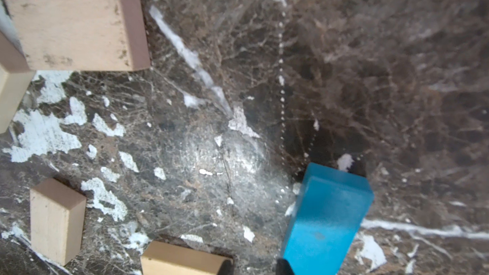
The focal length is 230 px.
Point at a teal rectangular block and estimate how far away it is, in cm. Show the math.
Pixel: (334, 200)
Endpoints: (293, 215), (355, 234)
Size in pixels = √((355 - 293)² + (234 - 215)²) = 65 px
Actual size ≈ 3.1 cm
Distance from the camera = focal length × actual size / size in pixels = 230 × 3.1 / 65 = 11.0 cm
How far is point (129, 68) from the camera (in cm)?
10.2
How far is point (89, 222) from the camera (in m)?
0.171
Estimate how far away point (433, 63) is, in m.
0.091
